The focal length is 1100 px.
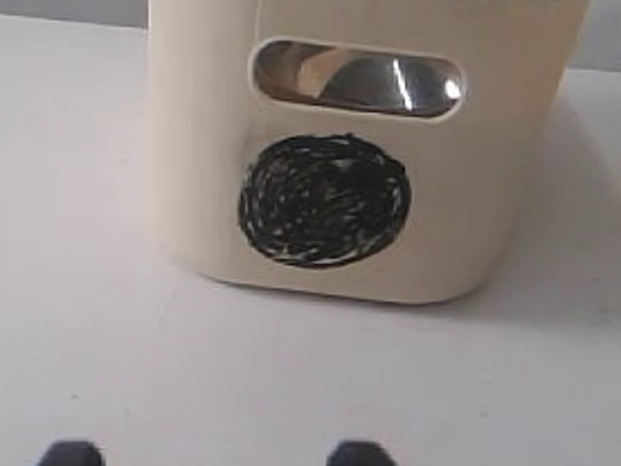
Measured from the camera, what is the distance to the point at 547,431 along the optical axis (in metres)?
0.42

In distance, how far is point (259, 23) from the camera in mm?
395

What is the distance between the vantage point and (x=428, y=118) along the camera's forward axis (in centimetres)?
42.1

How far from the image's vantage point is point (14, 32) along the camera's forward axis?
682mm

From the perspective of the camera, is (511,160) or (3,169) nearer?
(511,160)

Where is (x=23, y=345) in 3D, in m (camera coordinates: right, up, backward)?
(-0.111, -0.044, -0.422)

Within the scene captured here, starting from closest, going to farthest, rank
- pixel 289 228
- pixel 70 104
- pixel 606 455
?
pixel 606 455, pixel 289 228, pixel 70 104

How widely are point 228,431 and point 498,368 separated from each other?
0.12 m

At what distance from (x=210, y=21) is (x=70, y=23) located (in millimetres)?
330

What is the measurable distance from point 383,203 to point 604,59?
0.41 metres

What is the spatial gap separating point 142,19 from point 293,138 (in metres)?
0.38

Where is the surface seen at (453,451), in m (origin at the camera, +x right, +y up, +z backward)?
(0.051, -0.079, -0.407)

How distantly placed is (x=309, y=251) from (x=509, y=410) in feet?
0.33

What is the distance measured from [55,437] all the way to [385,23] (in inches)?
7.31

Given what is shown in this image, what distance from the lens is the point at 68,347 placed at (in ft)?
1.39

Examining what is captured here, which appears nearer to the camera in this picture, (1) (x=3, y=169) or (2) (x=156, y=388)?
(2) (x=156, y=388)

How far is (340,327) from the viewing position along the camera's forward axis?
0.46 meters

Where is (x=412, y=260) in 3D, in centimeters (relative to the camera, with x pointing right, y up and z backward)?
(4.2, -1.1, -46.0)

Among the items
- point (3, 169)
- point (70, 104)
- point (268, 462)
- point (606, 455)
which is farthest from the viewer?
point (70, 104)

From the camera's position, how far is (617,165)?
628 millimetres

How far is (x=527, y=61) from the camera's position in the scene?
1.356 ft

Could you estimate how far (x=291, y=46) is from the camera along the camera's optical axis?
410 millimetres
